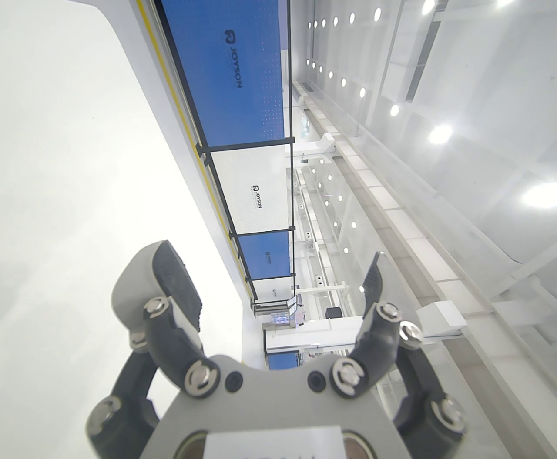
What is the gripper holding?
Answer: Nothing, it's empty.
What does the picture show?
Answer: An open two-fingered grey gripper is seen from a wrist camera in a bright indoor hall, with the view turned sideways.
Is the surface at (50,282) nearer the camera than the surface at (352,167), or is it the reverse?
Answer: Of the surface at (50,282) and the surface at (352,167), the camera is closer to the surface at (50,282).
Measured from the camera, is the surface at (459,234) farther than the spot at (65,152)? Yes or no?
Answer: yes
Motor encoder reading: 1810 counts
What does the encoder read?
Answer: 1810 counts
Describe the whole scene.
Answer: A grey two-fingered gripper is open at the bottom of a sideways view of a large, brightly lit hall. A row of blue and white panels with dark frames and JOYSON logos runs into the distance, beside a plain white surface on the left. On the right is a high pale ceiling with many round lights.
